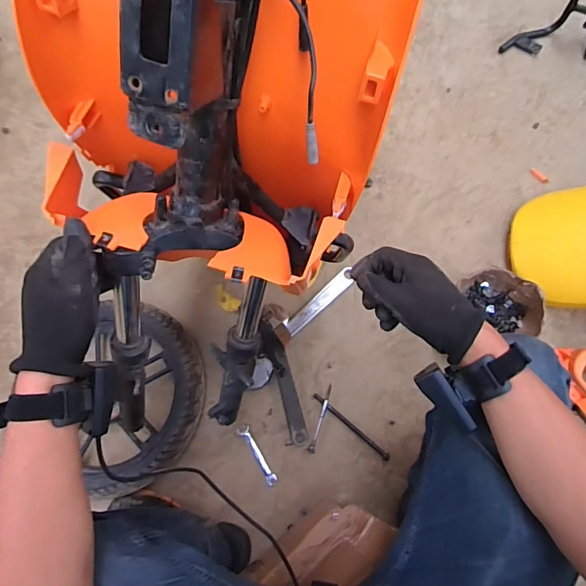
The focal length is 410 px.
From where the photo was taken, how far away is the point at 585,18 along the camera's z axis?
1.082 m

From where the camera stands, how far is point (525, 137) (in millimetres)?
1044

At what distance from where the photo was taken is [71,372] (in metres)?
0.365

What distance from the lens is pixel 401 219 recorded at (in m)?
0.991

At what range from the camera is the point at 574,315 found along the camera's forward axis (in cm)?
88.2

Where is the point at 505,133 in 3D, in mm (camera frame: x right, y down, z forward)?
(541, -407, 1054)

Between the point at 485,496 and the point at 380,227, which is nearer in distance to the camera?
the point at 485,496

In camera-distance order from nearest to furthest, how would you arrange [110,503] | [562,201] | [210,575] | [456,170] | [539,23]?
1. [210,575]
2. [110,503]
3. [562,201]
4. [456,170]
5. [539,23]

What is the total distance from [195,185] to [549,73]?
116.0 cm

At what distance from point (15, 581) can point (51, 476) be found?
71mm

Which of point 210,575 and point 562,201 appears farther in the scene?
point 562,201

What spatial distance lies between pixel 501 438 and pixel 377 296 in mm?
173

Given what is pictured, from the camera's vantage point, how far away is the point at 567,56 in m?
1.110

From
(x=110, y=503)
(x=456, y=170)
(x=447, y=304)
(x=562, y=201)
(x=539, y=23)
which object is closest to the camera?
(x=447, y=304)

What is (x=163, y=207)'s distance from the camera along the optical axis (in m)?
0.396

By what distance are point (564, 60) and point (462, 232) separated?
0.599m

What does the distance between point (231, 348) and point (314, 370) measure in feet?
1.228

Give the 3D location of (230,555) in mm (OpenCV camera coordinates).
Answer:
(-108, 449, 710)

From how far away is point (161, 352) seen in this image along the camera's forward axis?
86.7cm

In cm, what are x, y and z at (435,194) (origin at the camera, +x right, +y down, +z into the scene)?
(34.5, -23.9, 100.0)

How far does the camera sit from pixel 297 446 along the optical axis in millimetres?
834

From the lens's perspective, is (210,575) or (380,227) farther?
(380,227)

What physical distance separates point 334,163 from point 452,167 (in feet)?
2.343
